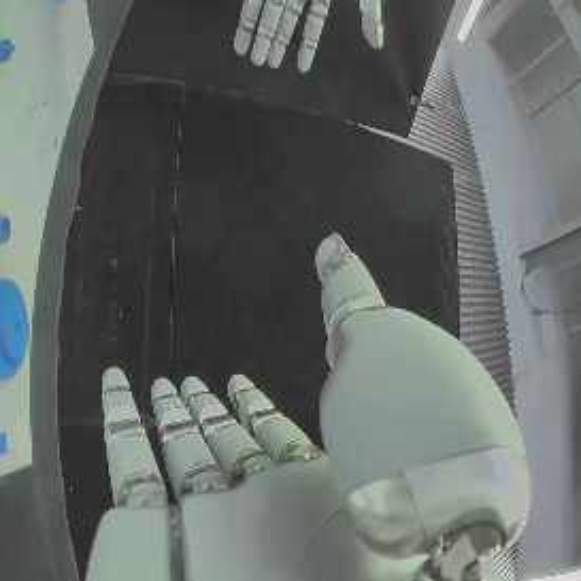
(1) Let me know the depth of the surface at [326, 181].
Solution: about 0.916 meters
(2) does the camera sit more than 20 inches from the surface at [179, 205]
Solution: yes
